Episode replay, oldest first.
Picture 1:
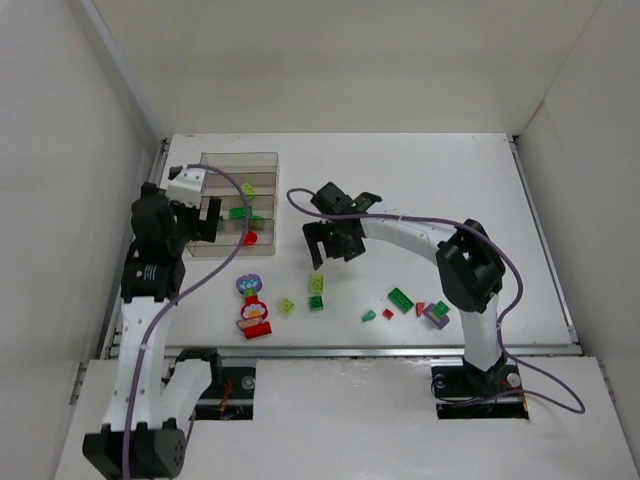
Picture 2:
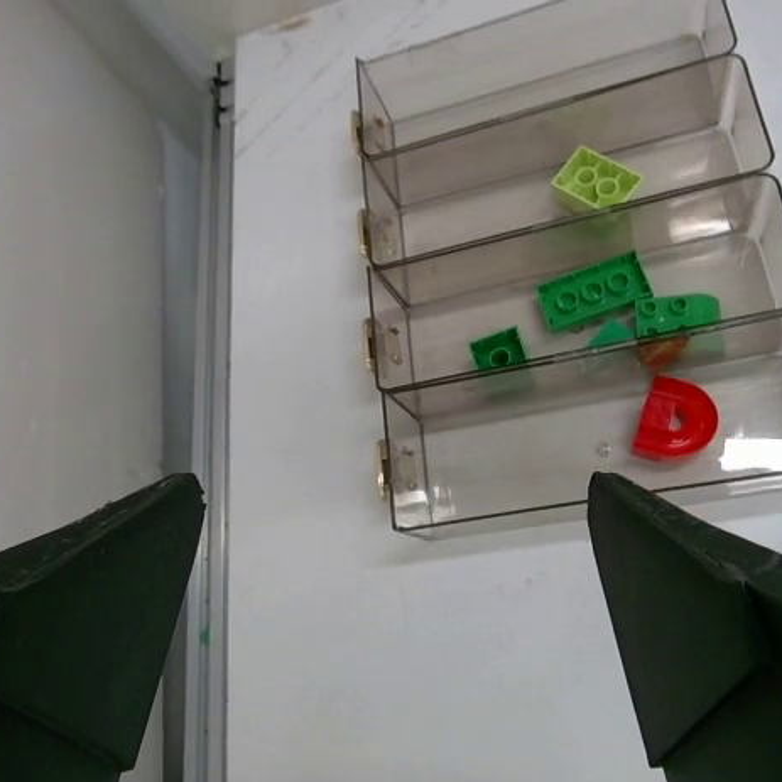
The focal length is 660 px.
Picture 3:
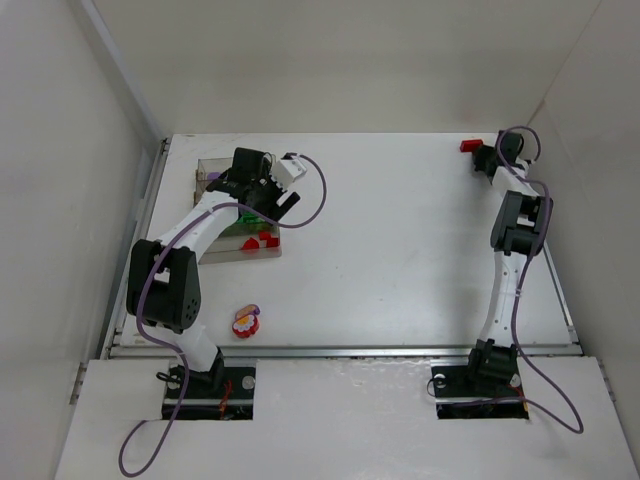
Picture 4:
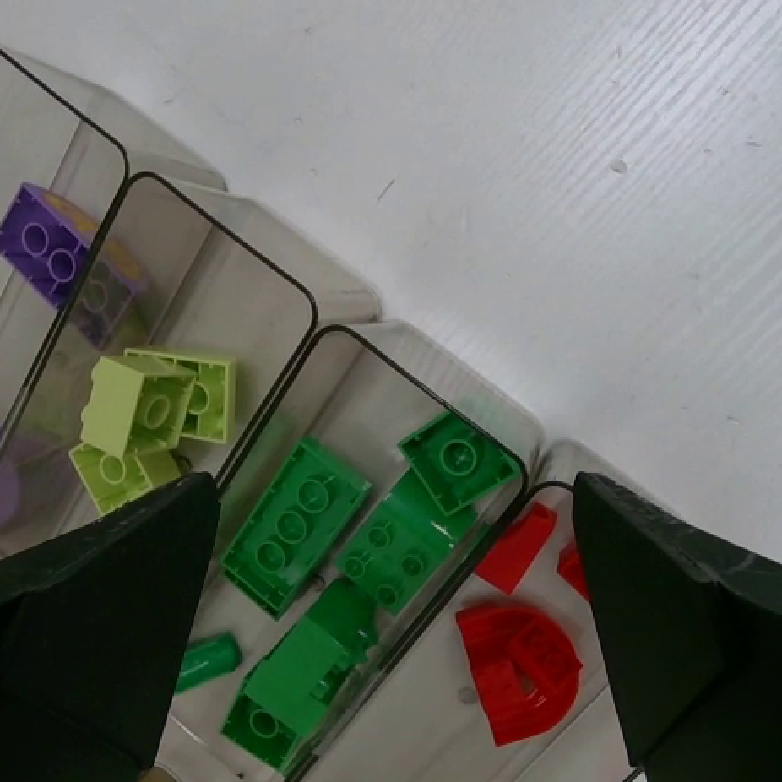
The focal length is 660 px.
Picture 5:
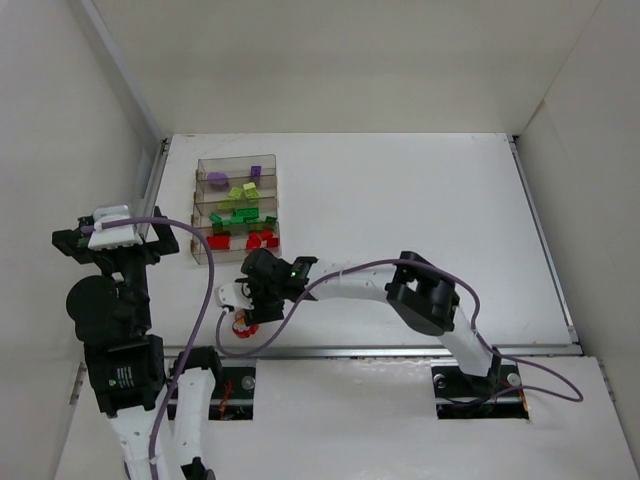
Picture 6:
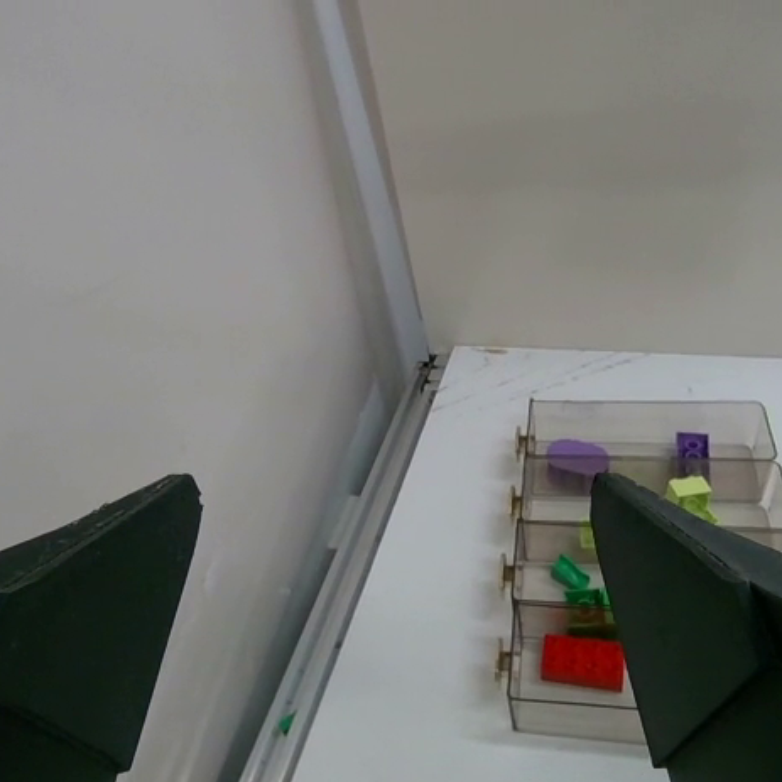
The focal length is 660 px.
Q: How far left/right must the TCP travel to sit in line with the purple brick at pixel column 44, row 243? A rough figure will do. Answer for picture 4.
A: 14 centimetres left to line up with the purple brick at pixel column 44, row 243.
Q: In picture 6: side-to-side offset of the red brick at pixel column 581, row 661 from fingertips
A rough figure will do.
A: Estimate: 14 centimetres right.
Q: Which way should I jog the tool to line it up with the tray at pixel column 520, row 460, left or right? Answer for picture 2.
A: Pretty sure it's right.
